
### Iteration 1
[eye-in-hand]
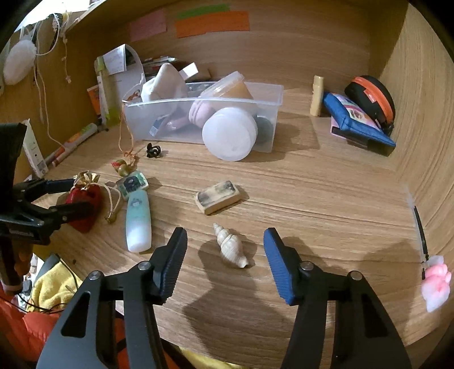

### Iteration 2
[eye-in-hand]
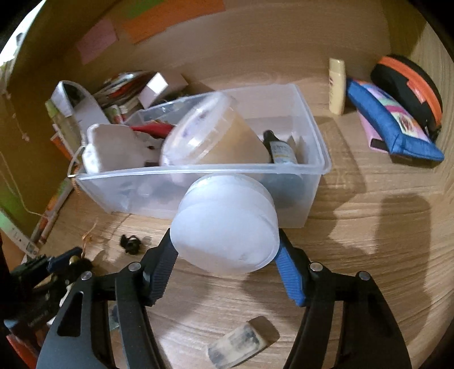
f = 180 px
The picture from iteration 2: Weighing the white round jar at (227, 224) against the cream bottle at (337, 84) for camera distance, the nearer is the white round jar.
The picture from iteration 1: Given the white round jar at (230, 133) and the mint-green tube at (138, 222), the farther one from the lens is the white round jar.
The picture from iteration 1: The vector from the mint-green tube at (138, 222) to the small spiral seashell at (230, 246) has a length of 8.2 centimetres.
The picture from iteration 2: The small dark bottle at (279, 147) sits 14.9 centimetres from the camera.
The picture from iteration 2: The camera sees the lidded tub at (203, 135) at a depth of 10.3 centimetres.
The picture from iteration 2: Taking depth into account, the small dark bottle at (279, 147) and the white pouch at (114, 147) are 15.0 centimetres apart.
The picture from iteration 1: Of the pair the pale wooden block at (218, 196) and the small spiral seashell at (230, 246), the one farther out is the pale wooden block.
